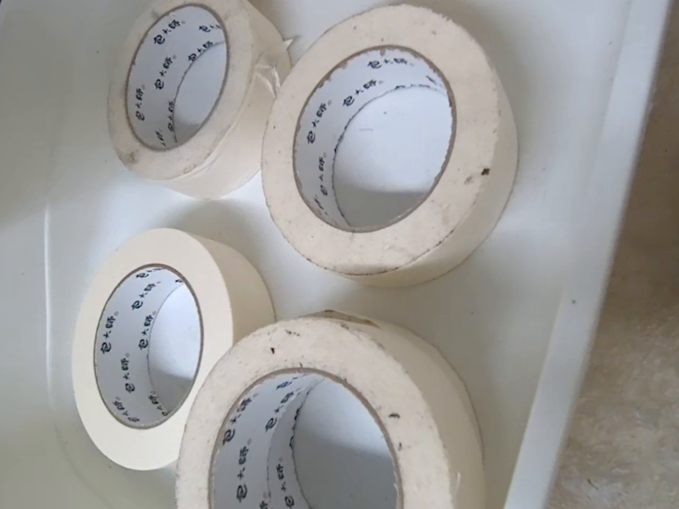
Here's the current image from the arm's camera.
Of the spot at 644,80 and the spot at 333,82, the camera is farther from the spot at 333,82.
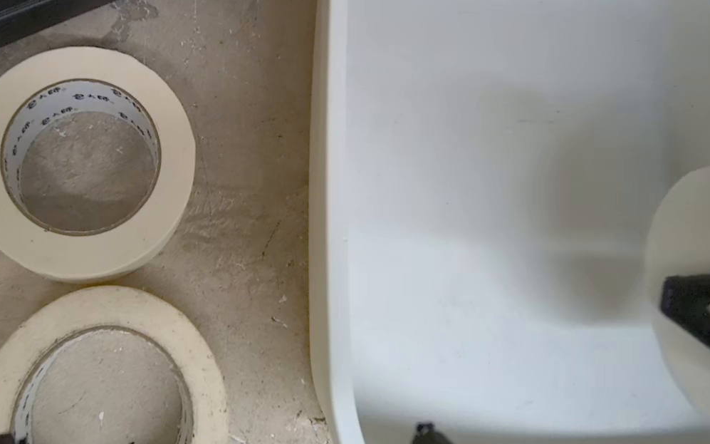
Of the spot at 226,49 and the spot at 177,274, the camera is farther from the spot at 226,49.
